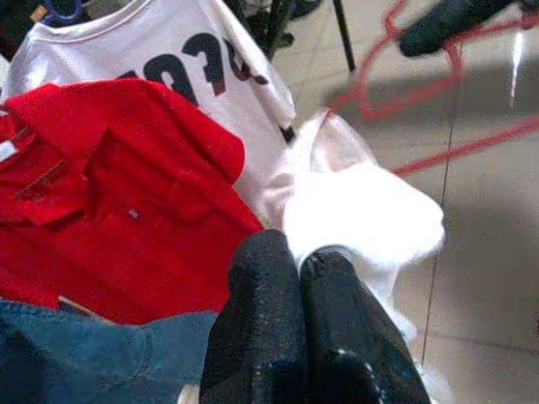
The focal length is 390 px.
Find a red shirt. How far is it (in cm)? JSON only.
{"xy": [131, 229], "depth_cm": 58.2}
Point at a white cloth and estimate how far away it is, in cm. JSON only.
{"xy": [175, 36], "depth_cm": 56.6}
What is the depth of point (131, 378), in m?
0.470
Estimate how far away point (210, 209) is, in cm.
62.2
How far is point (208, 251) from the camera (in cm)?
69.1
